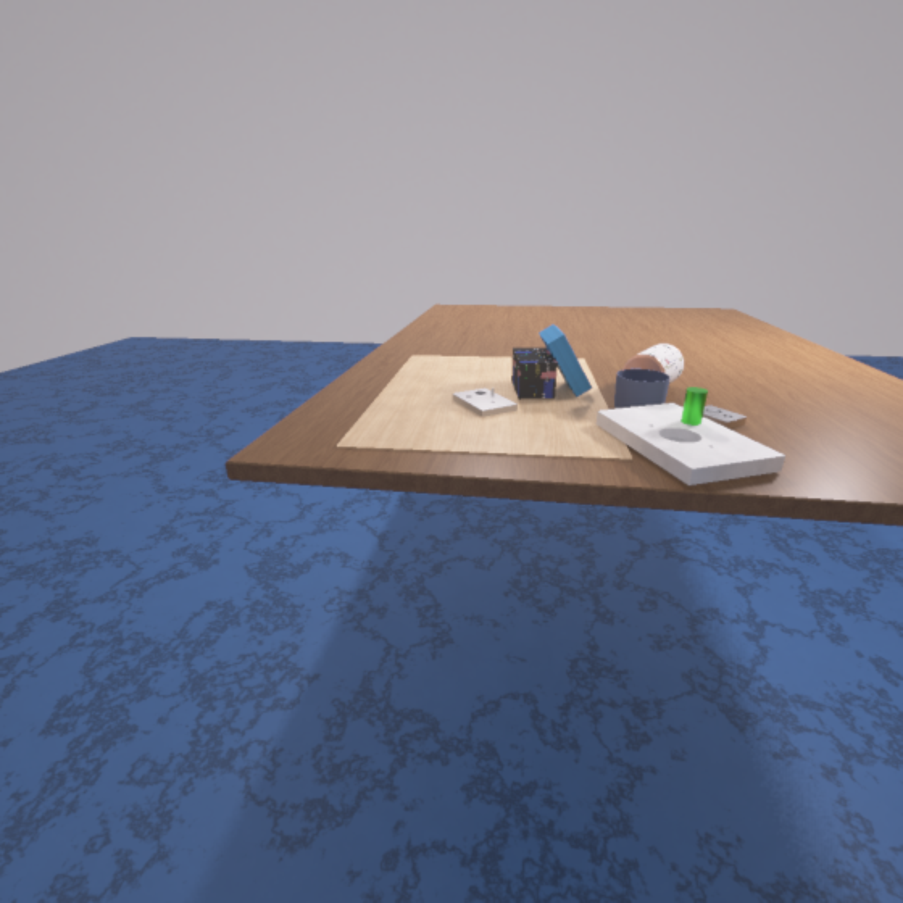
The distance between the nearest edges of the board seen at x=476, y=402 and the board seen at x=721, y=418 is 10.4 inches.
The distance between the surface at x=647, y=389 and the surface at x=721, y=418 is 4.4 inches.
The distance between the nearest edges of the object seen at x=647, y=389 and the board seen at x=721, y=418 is 1.6 inches.
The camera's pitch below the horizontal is 24°.
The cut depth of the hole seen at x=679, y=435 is 0.6 inches.
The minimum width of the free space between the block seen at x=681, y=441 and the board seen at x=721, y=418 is 1.1 inches.
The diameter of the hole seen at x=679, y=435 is 2.1 inches.
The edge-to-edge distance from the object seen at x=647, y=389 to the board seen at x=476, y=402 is 6.3 inches.
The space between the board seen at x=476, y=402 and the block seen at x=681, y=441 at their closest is 5.0 inches.
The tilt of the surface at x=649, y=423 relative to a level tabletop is 0°.
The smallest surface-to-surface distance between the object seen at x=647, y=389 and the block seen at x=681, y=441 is 0.5 inches.
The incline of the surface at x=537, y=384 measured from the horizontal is 90°.
